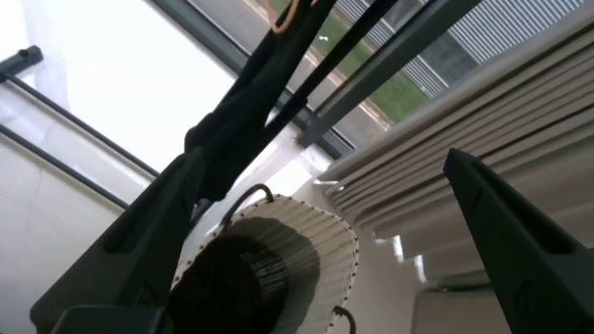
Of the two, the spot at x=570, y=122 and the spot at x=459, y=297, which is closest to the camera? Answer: spot at x=570, y=122
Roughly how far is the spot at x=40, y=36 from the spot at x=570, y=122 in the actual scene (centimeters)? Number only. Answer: 168.9
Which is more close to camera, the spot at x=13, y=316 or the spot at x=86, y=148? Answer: spot at x=13, y=316
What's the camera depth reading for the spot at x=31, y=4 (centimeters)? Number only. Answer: 104.7
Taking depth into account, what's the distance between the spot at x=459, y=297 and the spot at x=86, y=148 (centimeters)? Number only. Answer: 148.6
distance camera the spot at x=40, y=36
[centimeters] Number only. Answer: 102.3
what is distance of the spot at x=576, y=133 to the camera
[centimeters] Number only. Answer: 96.0
